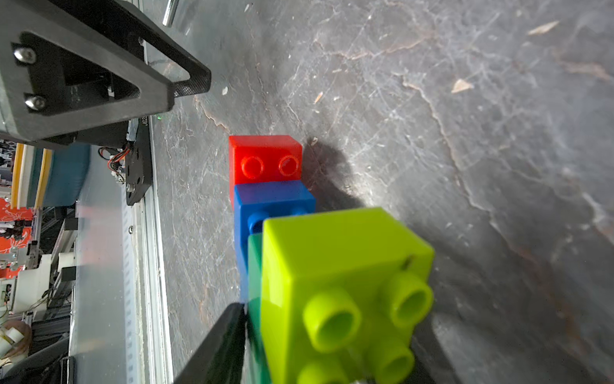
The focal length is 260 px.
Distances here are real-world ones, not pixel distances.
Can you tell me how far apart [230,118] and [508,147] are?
0.551ft

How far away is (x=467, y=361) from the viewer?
0.09 meters

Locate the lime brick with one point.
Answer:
(336, 272)

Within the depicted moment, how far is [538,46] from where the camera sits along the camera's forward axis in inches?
3.04

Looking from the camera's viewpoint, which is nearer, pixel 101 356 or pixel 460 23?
pixel 460 23

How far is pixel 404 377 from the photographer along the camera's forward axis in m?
0.06

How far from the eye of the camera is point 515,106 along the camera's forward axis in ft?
0.26

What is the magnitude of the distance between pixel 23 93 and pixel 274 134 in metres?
0.12

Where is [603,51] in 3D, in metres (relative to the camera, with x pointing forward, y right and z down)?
(0.069, 0.078, -0.034)

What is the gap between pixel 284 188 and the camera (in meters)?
0.11

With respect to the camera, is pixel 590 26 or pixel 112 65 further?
pixel 112 65

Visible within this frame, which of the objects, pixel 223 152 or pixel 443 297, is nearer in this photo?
pixel 443 297

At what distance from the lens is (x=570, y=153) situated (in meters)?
0.07

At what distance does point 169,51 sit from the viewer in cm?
17.3

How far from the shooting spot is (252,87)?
0.575ft

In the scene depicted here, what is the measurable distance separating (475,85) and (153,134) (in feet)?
1.10

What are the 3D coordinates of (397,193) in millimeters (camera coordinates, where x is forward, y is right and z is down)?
(104, 35, 0)

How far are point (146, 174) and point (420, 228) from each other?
0.31 meters
